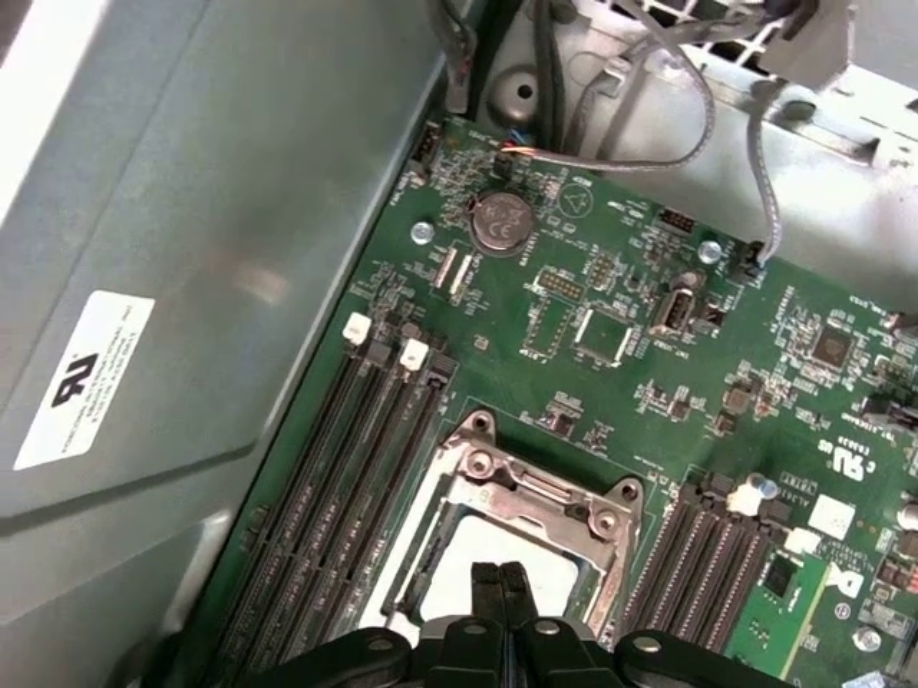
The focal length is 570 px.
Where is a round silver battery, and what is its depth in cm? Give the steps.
Position in the image: (502, 215)
Edge pixels: (501, 191), (505, 255)
Size in pixels = sqrt((505 - 501)^2 + (255 - 191)^2) = 64 px
True size: about 2.2 cm
Depth = focal length * true size / size in pixels = 570 * 2.2 / 64 = 19.6 cm
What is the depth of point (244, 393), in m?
0.161
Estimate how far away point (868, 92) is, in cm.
12.1
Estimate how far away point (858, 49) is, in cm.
11.7
